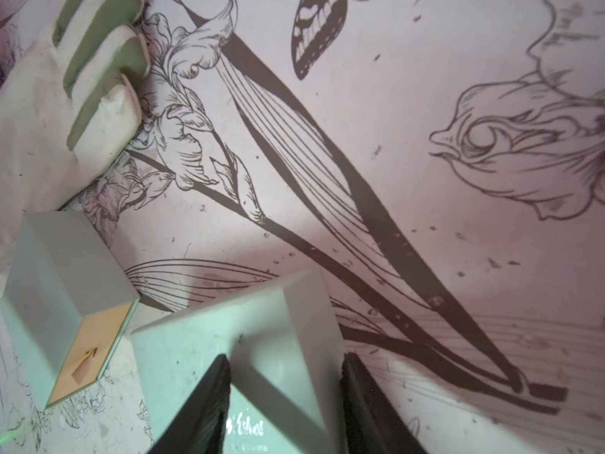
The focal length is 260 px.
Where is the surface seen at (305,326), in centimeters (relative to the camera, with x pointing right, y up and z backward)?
(0.1, -3.1, -8.8)

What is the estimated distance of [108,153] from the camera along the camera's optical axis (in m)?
0.166

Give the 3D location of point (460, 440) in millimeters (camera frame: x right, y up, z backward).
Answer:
(58, -74, -103)

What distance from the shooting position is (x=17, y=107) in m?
0.199

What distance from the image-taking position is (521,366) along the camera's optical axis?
3.71 inches

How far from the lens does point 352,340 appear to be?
0.381ft

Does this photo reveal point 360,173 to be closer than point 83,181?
Yes

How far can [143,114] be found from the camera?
0.161 m

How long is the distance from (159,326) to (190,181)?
7.7 cm

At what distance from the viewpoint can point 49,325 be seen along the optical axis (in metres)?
0.156

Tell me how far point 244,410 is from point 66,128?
221mm

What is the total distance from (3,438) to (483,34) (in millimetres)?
556

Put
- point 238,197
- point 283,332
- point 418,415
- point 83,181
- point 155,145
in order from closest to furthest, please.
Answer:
point 283,332, point 418,415, point 238,197, point 155,145, point 83,181

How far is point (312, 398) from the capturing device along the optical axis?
0.264 ft

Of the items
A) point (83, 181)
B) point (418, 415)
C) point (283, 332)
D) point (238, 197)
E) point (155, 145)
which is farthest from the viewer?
point (83, 181)

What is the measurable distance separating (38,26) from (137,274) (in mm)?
234

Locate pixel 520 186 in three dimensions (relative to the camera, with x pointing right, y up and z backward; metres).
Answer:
(0.073, 0.013, -0.092)

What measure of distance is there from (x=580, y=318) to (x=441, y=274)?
3.9cm

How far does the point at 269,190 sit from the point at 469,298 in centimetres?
9.2

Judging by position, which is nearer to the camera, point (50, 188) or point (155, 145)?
point (155, 145)

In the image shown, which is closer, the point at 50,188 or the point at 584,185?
the point at 584,185

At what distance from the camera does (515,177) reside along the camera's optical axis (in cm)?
9.2

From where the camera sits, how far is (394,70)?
104 mm
